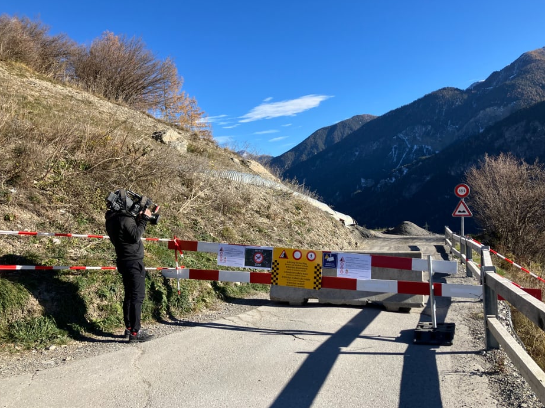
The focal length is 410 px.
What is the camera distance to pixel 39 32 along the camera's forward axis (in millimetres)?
24118

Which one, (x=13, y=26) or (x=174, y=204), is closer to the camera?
(x=174, y=204)

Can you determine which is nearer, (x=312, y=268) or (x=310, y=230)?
(x=312, y=268)

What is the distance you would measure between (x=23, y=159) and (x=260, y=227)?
7.44m

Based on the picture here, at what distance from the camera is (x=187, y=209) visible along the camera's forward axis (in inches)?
456

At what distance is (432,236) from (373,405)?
27920 millimetres

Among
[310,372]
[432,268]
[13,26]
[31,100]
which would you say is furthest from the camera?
[13,26]

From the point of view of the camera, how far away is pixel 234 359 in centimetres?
481

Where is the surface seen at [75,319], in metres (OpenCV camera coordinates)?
(-2.73, 1.60, 5.69)

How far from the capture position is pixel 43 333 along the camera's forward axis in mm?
5231

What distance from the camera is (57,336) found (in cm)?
528

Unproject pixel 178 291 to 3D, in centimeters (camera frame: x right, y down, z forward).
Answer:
(-166, 153, 720)

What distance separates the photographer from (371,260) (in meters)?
6.47

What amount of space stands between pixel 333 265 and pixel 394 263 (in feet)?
3.20

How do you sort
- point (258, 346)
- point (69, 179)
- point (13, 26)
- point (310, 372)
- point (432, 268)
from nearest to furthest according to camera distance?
1. point (310, 372)
2. point (258, 346)
3. point (432, 268)
4. point (69, 179)
5. point (13, 26)

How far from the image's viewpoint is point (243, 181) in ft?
56.2

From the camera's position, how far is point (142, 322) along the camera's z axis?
630 cm

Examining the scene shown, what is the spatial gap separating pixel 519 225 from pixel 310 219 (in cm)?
1258

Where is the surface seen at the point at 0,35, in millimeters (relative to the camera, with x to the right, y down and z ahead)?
(-13364, -8261, 20265)

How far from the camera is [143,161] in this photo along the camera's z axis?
1109 centimetres

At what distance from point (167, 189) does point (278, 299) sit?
549 cm

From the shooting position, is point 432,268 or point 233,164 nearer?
point 432,268

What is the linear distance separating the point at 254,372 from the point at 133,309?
1.96 m
